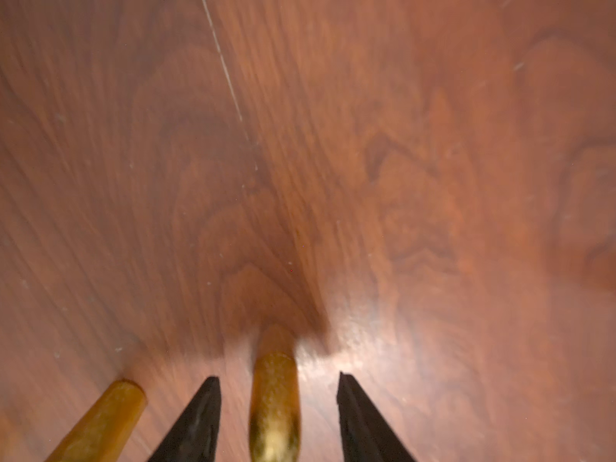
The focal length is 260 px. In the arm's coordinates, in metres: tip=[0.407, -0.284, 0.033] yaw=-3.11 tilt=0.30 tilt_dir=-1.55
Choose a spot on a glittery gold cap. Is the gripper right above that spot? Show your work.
Glittery gold cap: at (274, 404)
Where the gripper would land: (282, 384)
Offset right in the picture ~ -0.003 m
Offset up in the picture ~ -0.001 m
Picture right, in the arm's axes = (cos(yaw), sin(yaw)) = (cos(-3.11), sin(-3.11)) = (-1.000, -0.032)
Picture up, in the arm's axes = (-sin(yaw), cos(yaw)) = (0.032, -1.000)
Move = offset right * picture right + offset up * picture up = -0.003 * (-1.000, -0.032) + (-0.001) * (0.032, -1.000) = (0.003, 0.001) m
Goal = tip + move = (0.407, -0.284) + (0.003, 0.001) = (0.410, -0.283) m
Length of the move = sqrt(0.003**2 + 0.001**2) = 0.003 m
Lined up (within 0.02 m)? 0.003 < 0.02, so yes
